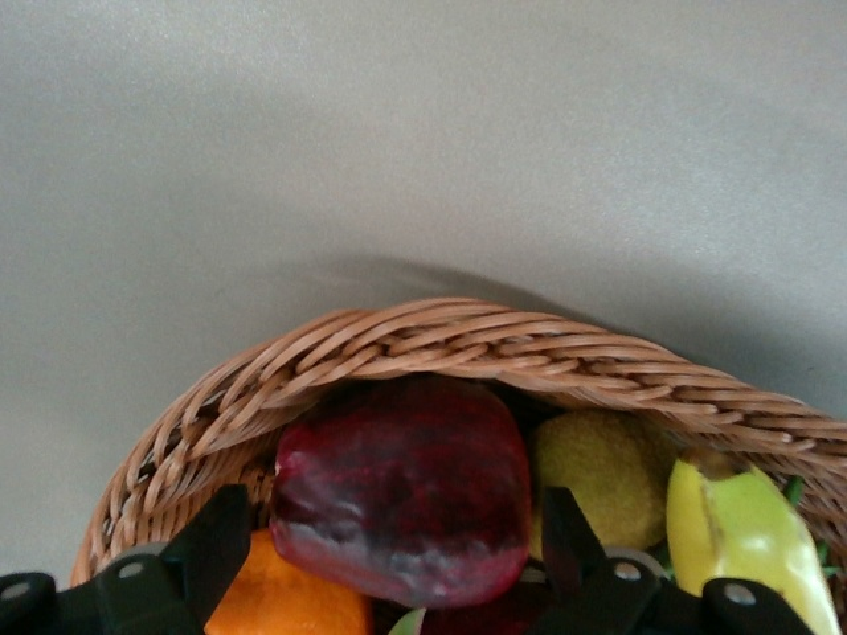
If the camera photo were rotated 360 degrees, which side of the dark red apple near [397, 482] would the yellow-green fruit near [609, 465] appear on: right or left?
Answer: right
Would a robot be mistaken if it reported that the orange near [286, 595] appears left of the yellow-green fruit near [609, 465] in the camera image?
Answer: no
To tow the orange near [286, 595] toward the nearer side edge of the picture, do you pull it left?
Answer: yes
